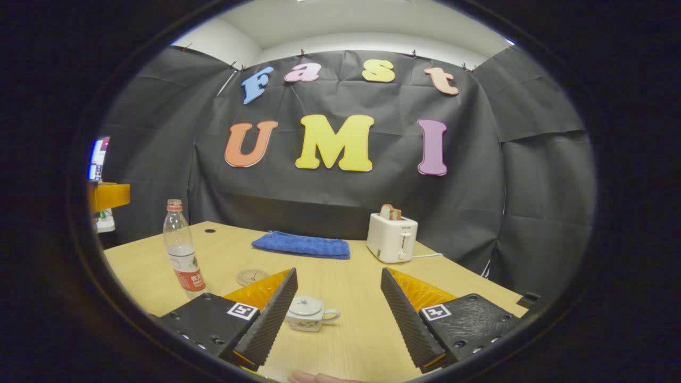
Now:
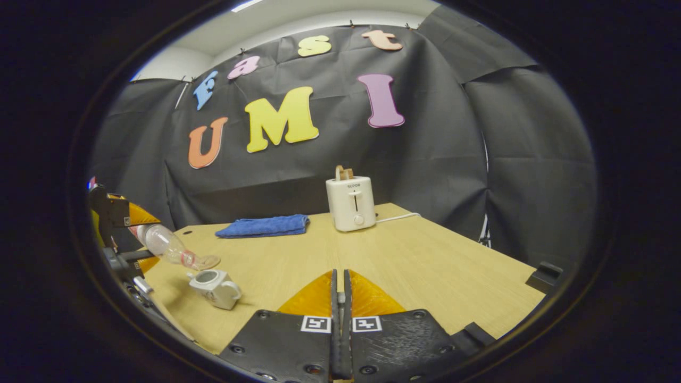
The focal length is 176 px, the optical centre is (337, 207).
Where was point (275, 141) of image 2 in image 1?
[328, 164]
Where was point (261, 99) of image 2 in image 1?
[320, 115]
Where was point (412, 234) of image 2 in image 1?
[441, 273]
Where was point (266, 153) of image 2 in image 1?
[315, 173]
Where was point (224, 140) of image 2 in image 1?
[271, 146]
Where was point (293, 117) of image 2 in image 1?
[350, 145]
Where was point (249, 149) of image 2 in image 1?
[297, 163]
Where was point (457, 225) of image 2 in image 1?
[467, 265]
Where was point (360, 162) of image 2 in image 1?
[402, 202]
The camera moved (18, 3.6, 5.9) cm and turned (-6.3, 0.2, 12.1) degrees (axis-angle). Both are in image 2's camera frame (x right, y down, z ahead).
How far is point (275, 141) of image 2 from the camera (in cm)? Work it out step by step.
Same point in image 1: (328, 164)
Lens distortion: too large to triangulate
Depth by eye ≈ 73.0 cm
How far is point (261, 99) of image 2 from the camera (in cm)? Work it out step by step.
Same point in image 1: (320, 115)
Lens distortion: too large to triangulate
Depth by eye ≈ 68.3 cm
